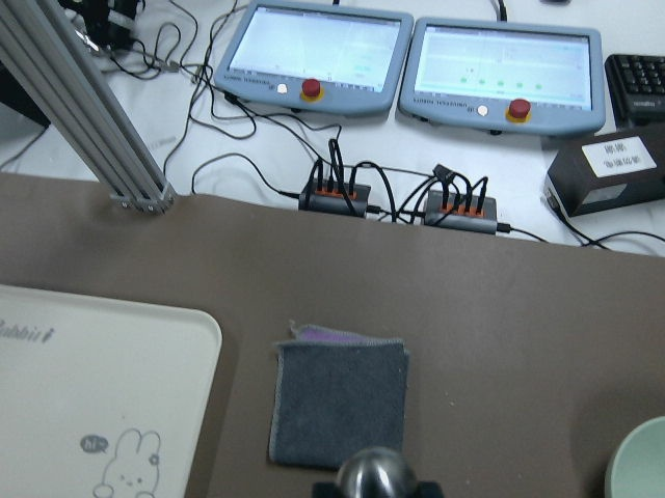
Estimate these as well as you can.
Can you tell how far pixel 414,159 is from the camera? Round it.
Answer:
28 in.
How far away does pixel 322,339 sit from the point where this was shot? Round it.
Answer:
I'd estimate 19 in.
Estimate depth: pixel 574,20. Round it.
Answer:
Approximately 33 in.
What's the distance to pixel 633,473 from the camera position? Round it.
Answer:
Its depth is about 16 in.
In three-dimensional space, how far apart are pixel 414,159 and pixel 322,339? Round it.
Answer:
Roughly 14 in.
